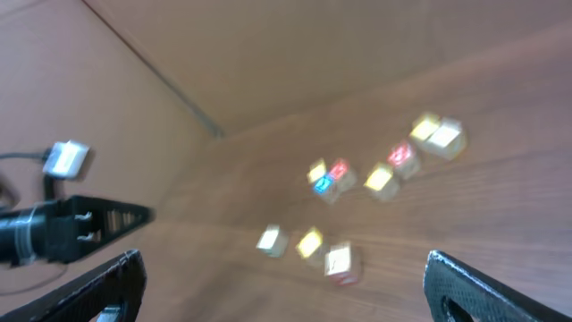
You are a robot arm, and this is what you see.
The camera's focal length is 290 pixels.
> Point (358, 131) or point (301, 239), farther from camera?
point (358, 131)
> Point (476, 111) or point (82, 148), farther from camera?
point (476, 111)
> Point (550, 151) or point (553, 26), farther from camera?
point (553, 26)
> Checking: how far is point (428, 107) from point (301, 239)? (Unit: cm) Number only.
30.6
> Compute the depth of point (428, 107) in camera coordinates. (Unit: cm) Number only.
48.8
